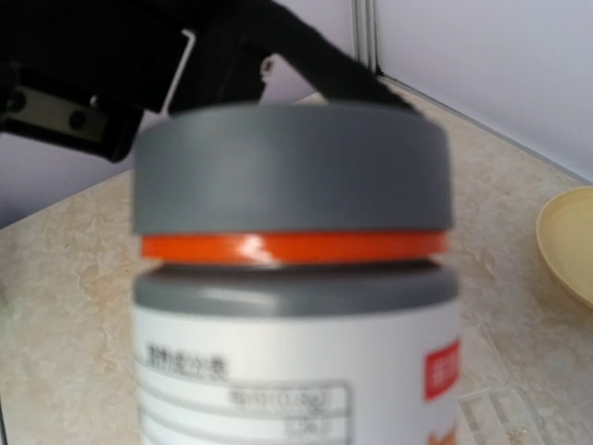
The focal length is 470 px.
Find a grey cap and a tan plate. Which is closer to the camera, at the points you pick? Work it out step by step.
Grey cap: pixel (291, 167), depth ~ 5.1 cm
Tan plate: pixel (569, 242), depth ~ 47.2 cm
Comparison: 5.1 < 47.2
Closer to the camera: grey cap
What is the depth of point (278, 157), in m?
0.051
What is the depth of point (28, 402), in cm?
40.6
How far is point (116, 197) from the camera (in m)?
0.644
